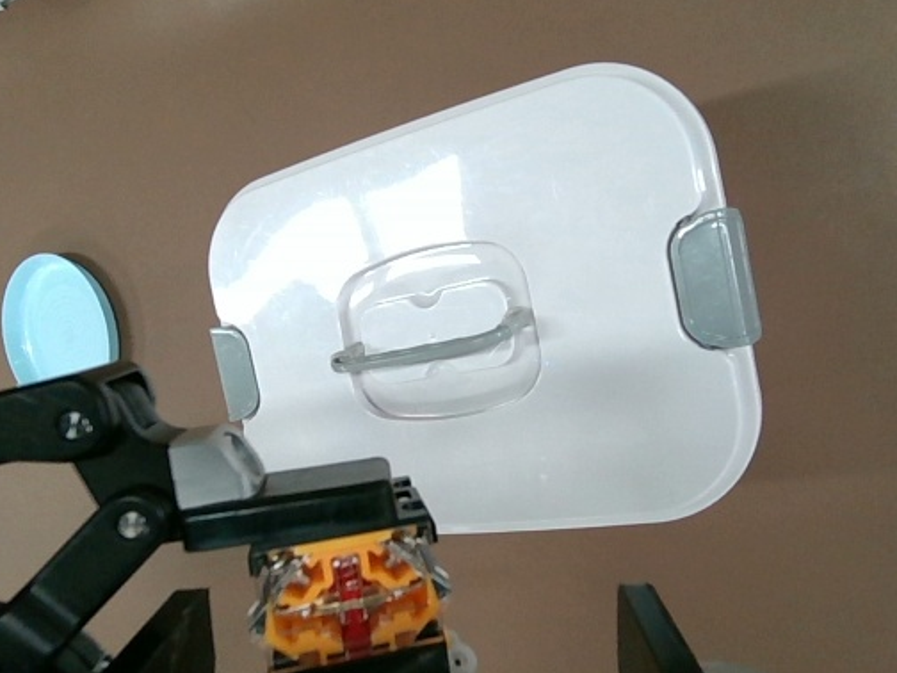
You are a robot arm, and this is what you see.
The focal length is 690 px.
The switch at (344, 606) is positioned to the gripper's left.
